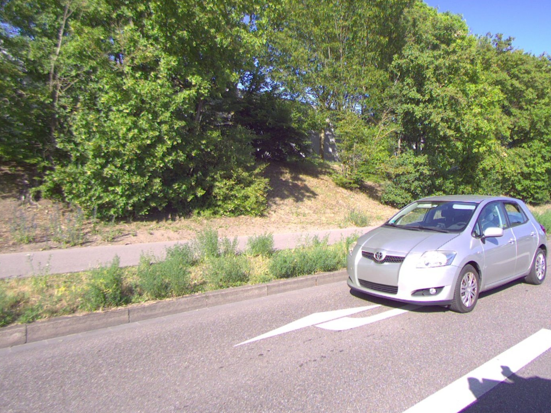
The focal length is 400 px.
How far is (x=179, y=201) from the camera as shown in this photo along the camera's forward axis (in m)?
11.8

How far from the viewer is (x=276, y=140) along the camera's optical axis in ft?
55.7

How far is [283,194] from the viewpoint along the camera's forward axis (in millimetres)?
14529

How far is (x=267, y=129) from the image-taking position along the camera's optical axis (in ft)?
54.7

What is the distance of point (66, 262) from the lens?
6.77 metres

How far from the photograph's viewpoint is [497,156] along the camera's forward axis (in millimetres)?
19010

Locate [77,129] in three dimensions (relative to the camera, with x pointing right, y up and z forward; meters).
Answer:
(-4.45, 1.68, 9.15)

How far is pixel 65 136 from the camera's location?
9.50 meters

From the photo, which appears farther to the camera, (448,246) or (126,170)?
(126,170)

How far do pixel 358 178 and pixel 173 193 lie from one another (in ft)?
30.9

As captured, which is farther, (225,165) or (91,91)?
(225,165)

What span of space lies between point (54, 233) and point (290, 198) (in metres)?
7.98

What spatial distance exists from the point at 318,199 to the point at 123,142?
7.81m

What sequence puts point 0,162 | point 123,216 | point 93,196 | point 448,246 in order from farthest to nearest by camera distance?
point 0,162
point 123,216
point 93,196
point 448,246

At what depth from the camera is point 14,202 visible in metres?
9.39

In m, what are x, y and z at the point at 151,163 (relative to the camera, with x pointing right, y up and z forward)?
(-2.93, 0.99, 9.59)

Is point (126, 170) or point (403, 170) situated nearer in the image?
point (126, 170)

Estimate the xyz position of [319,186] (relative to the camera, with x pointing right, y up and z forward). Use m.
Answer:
(1.83, 0.80, 16.37)

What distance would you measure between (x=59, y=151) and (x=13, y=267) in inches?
176

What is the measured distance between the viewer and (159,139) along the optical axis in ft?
32.2

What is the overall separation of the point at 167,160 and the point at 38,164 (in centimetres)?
273

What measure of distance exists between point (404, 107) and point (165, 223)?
10687 millimetres

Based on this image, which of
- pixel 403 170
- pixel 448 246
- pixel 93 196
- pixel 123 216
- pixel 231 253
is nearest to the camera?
pixel 448 246
